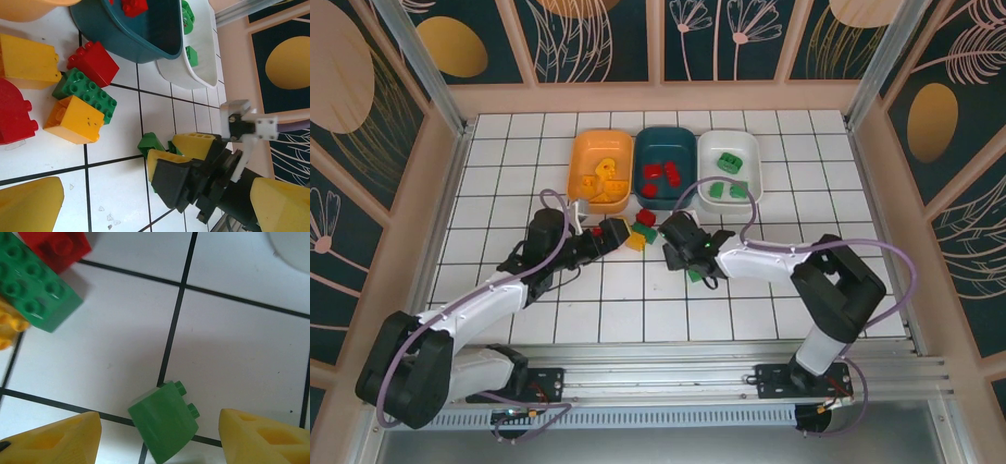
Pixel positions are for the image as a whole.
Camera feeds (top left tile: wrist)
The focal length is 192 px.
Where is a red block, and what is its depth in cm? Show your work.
Pixel: (93, 60)
Endpoints: (75, 51), (116, 73)
Size in the image = sqrt((116 - 75)^2 + (73 - 51)^2) = 47 px
True size: about 4.7 cm
Distance from the camera = focal length * true size / size in the image = 192 * 4.7 / 47 = 19.2 cm
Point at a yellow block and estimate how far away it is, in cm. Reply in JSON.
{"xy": [27, 60], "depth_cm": 14.5}
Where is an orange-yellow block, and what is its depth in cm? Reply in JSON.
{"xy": [73, 120], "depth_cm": 16.9}
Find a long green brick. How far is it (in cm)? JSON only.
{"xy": [84, 94], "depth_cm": 19.2}
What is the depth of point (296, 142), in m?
0.618
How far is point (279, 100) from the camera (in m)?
0.651
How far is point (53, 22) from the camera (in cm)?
19.9
